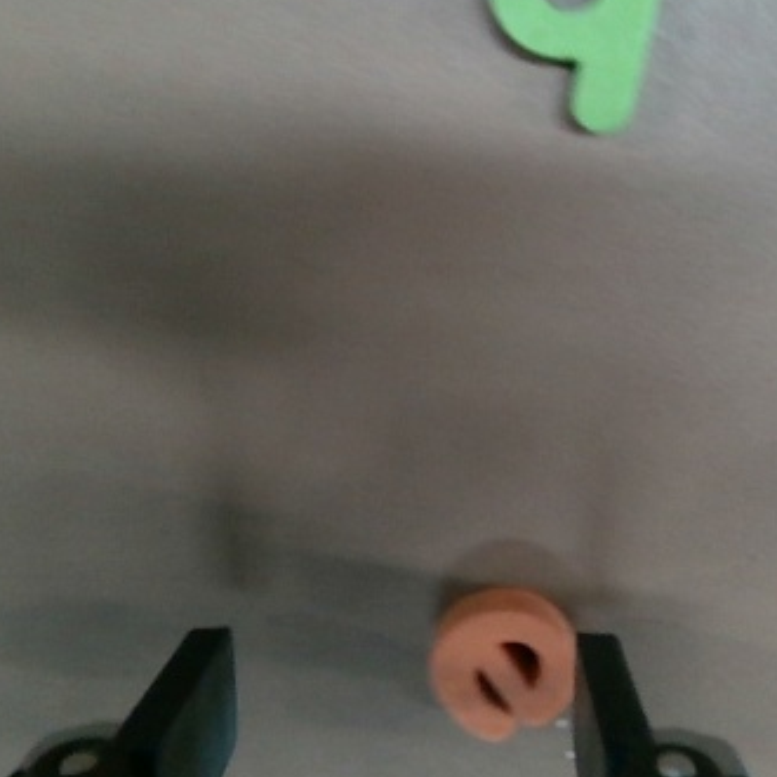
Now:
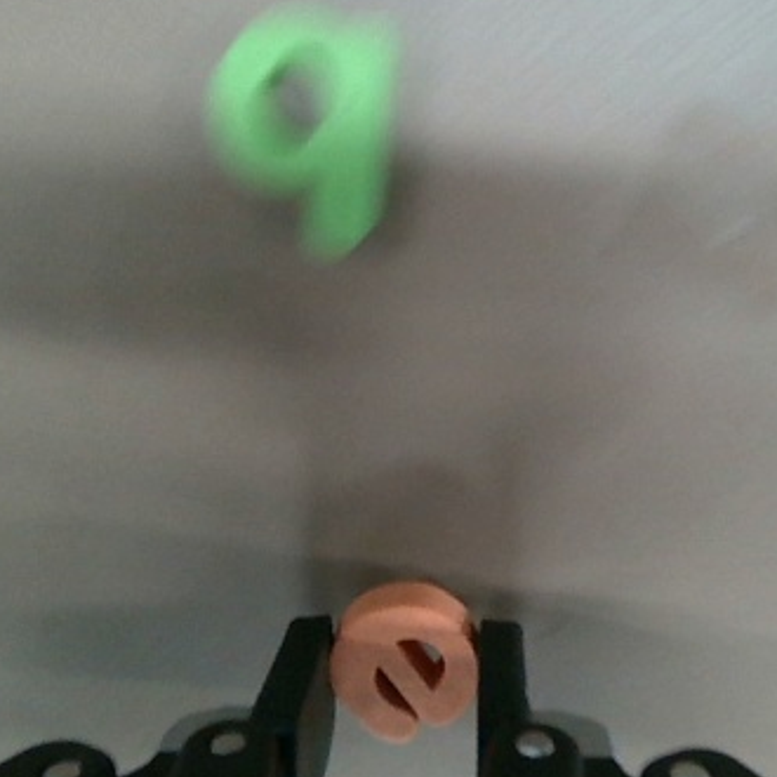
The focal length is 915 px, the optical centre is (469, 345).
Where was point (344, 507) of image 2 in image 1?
[548, 414]
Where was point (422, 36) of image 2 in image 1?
out of view
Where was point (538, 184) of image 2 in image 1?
out of view
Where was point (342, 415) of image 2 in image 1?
[558, 315]
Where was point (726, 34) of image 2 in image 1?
out of view
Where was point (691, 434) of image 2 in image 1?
out of view
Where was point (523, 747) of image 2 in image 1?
on the gripper
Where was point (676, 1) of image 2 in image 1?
out of view
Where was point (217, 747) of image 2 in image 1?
on the gripper
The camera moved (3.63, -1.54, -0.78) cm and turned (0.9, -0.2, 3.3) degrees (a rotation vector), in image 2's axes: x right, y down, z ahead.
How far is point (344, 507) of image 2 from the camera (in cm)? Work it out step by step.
Match in image 1: (548, 414)
Lens distortion: small
Corrected for the turn = (548, 414) rotated by (-0.9, 0.2, -3.3) degrees = (556, 424)
Parallax in x = 556 − 344 = 212 px
Pixels from centre = 556 − 469 = 87 px
Depth = (focal length × move right − pixels from centre × move ahead) / parallax = (915 × 3.63 − 87 × (-0.78)) / 212 = (3321.45 − (-67.86)) / 212 = 3389.31 / 212 = 16.0 cm
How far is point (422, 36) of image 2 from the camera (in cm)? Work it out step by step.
Match in image 1: out of view, so can't triangulate
Depth ≈ 14.0 cm
